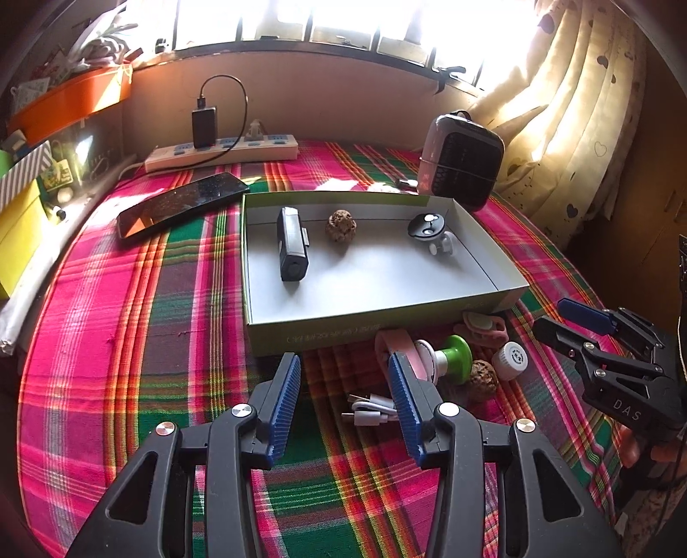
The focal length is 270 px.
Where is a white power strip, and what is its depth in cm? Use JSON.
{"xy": [282, 146], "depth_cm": 35.8}
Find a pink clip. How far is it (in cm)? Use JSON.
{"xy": [480, 330], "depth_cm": 17.6}
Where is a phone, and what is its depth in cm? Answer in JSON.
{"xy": [170, 208], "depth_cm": 23.0}
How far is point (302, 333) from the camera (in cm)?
14.6
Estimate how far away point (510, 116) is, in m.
0.427
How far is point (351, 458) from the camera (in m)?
0.125
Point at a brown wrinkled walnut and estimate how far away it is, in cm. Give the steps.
Pixel: (339, 227)
Edge pixels: (325, 225), (356, 225)
Span in pixels = 356 - 325 = 31 px
Real span ~ 2.7 cm
Distance = focal length * real span / span in pixels = 270 * 2.7 / 31 = 23.5 cm
